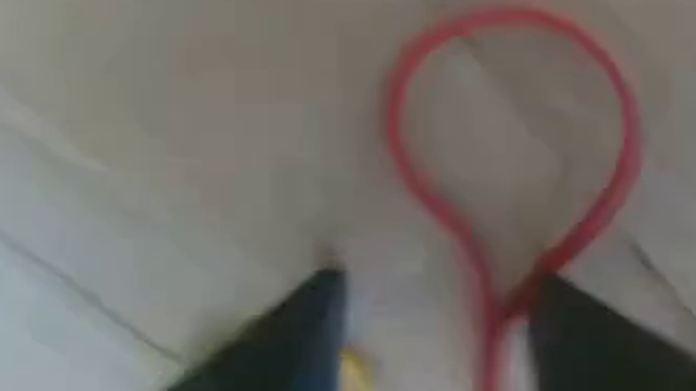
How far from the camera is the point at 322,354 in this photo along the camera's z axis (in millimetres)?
85

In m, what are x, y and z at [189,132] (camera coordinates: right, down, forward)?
(-0.018, -0.007, 0.079)

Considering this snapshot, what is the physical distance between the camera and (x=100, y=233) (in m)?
0.085

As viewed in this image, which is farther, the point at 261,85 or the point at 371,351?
the point at 371,351

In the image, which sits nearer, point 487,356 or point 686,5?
point 686,5

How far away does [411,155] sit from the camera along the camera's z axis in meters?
0.082

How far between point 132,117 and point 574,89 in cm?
5.1

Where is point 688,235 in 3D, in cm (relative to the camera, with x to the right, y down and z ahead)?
(4.7, 0.6, 9.3)

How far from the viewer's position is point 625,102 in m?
0.082

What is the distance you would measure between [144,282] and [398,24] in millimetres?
46

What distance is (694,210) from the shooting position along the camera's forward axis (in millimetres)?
91

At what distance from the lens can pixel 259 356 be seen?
7.0cm

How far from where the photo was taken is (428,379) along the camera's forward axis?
100mm

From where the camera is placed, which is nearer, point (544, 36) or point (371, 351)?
point (544, 36)

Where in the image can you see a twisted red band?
(508, 180)

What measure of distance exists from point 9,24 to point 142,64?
0.045 ft

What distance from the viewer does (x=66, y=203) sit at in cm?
8.2
